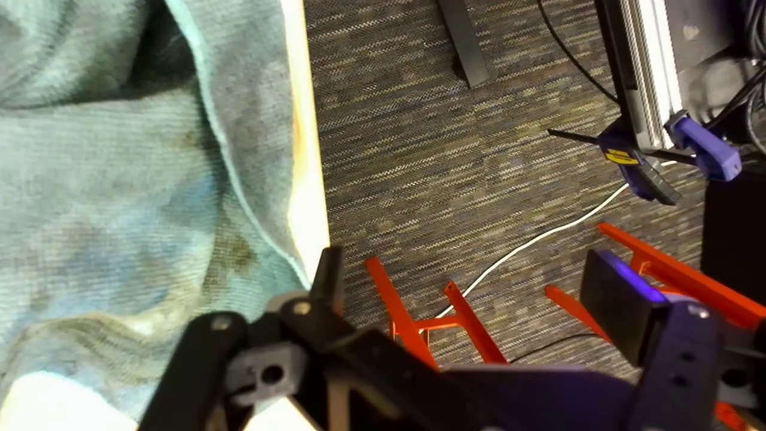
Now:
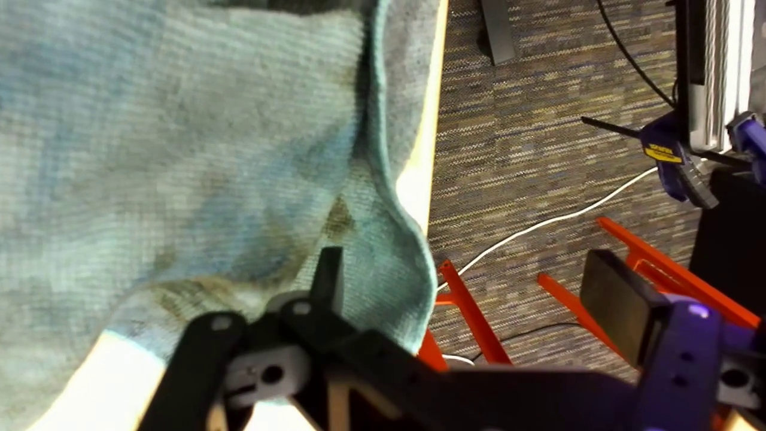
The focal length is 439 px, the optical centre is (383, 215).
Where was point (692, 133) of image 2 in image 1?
[638, 135]
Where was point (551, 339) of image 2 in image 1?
[569, 352]
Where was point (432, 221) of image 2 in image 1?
[430, 245]
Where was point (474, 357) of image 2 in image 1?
hidden
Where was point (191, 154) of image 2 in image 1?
[57, 216]
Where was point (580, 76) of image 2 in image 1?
[558, 89]
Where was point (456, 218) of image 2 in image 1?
[454, 239]
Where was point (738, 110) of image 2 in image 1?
[673, 110]
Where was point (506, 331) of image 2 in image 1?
[521, 349]
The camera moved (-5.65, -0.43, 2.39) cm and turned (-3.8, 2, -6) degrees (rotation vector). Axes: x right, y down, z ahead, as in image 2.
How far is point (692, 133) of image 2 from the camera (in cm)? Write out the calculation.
In image 1: (638, 135)
Lens distortion: small
Corrected for the turn = (638, 135) rotated by (3.8, -2, 6) degrees = (629, 133)
Shift in x = 629 − 692 = -63 px
Pixels from centre = 629 − 383 = 246 px
Depth = (focal length × move right − pixels from centre × move ahead) / shift = (439 × (-5.65) − 246 × 2.39) / (-63) = (-2480.35 − 587.94) / (-63) = -3068.29 / (-63) = 48.7 cm
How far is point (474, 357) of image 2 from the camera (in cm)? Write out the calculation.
In image 1: hidden, so can't triangulate
Depth ≈ 165.3 cm
